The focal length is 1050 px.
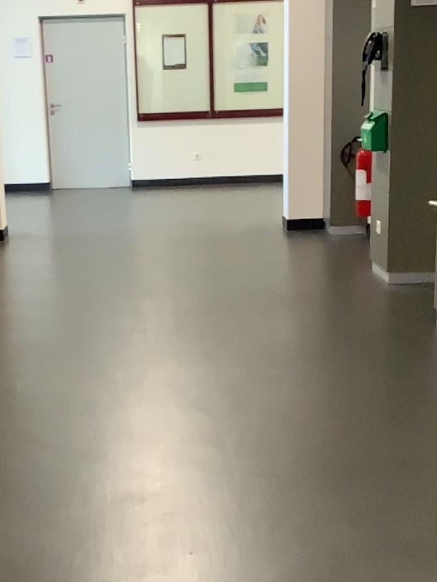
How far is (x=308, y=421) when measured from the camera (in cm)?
424

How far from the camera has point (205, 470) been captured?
3732mm

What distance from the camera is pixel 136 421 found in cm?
426

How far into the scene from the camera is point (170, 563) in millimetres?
3026
